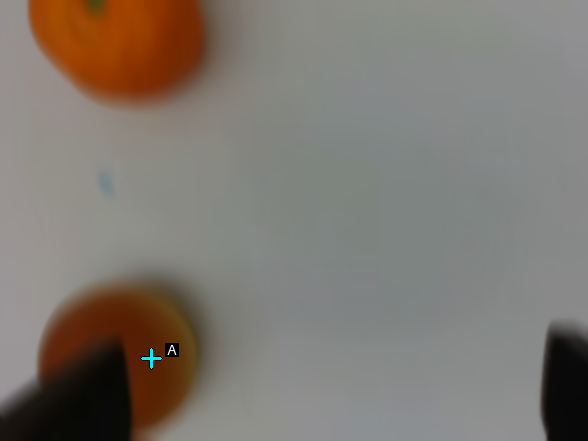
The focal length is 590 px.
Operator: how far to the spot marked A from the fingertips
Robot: 13.3 cm
